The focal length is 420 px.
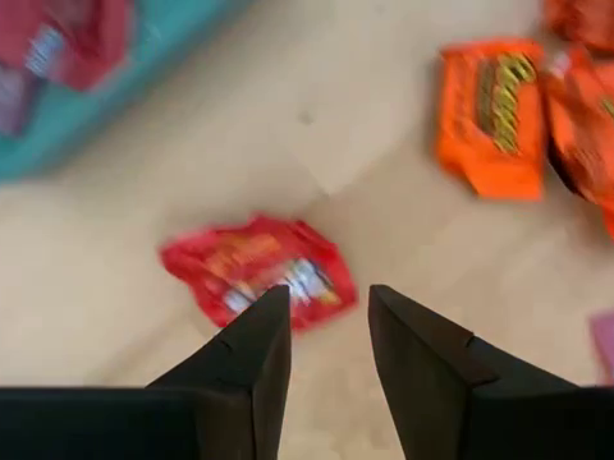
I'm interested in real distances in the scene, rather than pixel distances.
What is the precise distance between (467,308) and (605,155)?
0.092m

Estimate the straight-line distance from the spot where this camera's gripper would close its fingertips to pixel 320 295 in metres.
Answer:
0.083

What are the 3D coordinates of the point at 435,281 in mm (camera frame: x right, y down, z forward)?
(64, 26, 210)

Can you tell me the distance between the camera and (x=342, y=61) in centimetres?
19.6

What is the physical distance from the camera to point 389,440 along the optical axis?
21.5 cm

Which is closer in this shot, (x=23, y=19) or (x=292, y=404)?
(x=23, y=19)

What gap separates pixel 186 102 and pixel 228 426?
0.167 metres

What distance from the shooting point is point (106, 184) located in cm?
19.1

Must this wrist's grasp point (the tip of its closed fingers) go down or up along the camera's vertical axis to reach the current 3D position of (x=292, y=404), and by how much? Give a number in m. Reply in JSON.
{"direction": "down", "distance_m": 0.068}

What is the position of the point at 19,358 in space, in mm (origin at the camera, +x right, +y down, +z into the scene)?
(-141, 63, 195)

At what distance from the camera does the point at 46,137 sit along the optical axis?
18.1 centimetres

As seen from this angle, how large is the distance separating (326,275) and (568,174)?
11.8 cm

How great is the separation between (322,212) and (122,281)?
10.3cm

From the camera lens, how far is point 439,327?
0.081 meters

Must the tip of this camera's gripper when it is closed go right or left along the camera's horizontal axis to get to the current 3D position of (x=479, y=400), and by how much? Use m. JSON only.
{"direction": "right", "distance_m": 0.018}

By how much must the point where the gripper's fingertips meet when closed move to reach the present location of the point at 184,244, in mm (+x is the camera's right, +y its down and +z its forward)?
(-60, -14, 72)

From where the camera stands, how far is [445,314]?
0.212 meters

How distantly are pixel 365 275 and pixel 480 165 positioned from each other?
0.074 meters

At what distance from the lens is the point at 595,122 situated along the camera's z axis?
18.2 centimetres

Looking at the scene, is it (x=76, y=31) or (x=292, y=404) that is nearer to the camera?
(x=76, y=31)

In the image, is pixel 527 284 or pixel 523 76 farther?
pixel 527 284

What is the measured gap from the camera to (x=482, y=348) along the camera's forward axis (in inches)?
2.83

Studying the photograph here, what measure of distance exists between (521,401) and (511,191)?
171 millimetres

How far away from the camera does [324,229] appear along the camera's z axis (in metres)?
0.202

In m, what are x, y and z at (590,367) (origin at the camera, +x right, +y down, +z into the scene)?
(0.149, 0.072, 0.221)
